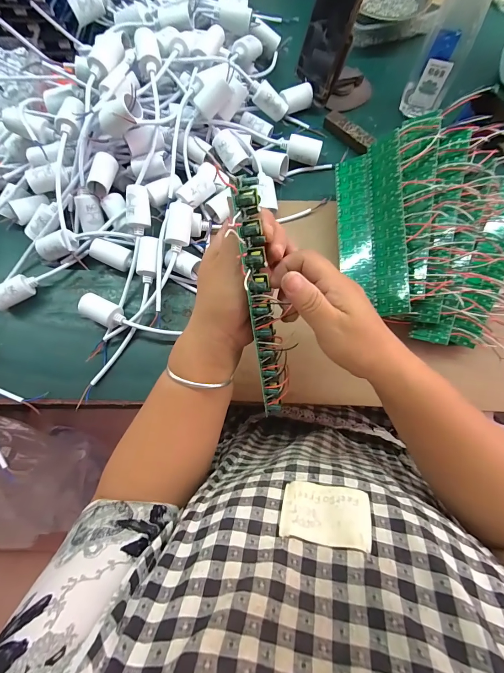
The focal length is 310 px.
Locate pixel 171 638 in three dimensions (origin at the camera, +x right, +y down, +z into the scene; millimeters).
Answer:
(-40, 151, 156)

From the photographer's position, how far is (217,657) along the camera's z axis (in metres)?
0.148

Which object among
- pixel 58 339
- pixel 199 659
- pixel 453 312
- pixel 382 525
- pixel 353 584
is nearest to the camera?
pixel 199 659

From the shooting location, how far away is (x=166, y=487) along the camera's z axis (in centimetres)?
27.5

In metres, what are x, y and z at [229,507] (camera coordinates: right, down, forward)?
(-0.016, 0.119, 0.216)

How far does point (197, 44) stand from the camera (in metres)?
0.385

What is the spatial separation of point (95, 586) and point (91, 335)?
26.5cm

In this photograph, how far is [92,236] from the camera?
0.377 metres

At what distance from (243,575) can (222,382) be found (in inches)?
5.62

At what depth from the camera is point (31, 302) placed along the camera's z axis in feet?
1.336

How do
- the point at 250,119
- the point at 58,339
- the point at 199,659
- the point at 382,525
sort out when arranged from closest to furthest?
1. the point at 199,659
2. the point at 382,525
3. the point at 58,339
4. the point at 250,119

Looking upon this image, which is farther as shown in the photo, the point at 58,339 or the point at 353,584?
the point at 58,339

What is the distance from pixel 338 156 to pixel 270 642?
49.7 centimetres

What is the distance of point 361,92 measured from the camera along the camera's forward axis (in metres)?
0.460

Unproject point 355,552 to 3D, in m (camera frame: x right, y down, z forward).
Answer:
(0.064, 0.134, 0.193)

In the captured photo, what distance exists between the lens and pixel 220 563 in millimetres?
186

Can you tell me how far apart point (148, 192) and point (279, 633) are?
0.416 metres

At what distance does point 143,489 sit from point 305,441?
0.536 feet

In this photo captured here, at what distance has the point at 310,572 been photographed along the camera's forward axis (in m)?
0.190

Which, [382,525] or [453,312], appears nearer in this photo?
[382,525]

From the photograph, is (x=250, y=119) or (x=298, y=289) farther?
(x=250, y=119)

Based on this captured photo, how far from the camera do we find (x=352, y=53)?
48.0 cm

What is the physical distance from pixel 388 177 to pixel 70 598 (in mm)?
442
